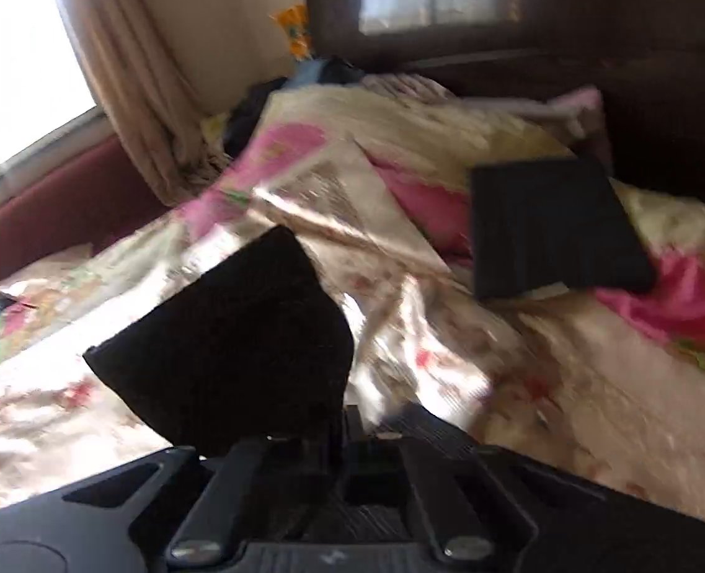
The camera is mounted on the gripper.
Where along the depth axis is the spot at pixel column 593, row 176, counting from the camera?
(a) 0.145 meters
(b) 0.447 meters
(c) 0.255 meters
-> (b) 0.447 meters
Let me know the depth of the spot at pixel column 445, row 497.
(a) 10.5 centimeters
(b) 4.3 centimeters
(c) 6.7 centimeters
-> (c) 6.7 centimeters
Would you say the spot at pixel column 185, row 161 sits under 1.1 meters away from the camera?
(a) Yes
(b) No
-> (b) No
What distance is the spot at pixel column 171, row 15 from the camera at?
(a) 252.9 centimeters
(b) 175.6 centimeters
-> (b) 175.6 centimeters
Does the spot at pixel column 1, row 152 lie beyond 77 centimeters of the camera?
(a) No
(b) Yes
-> (b) Yes
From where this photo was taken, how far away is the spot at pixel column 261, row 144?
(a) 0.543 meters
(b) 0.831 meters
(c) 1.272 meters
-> (b) 0.831 meters
